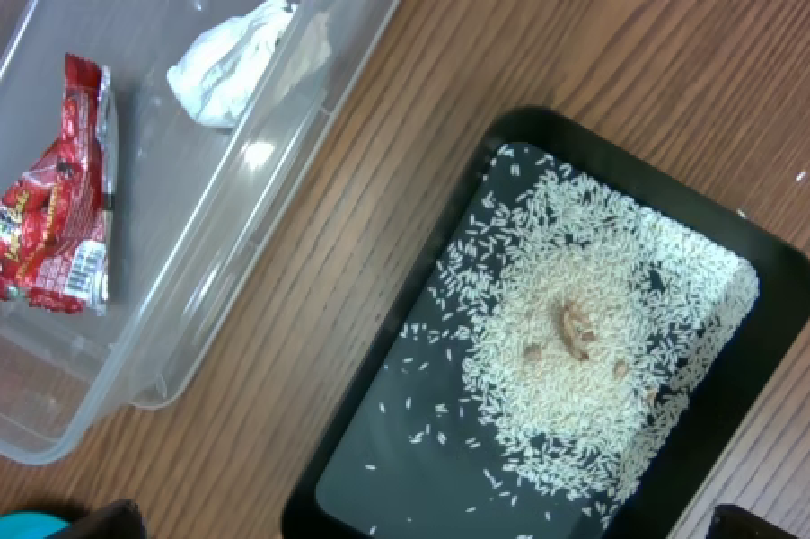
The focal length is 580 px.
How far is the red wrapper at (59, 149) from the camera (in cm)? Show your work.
Physical span ≈ 13.1 cm
Opposite edges: (29, 303), (78, 58)
Span in pixels = sqrt((78 - 29)^2 + (303 - 58)^2) = 250 px
Distance = focal length * physical span / span in pixels = 580 * 13.1 / 250 = 30.4 cm
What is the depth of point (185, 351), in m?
0.338
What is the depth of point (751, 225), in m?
0.297
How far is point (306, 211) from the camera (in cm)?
33.4
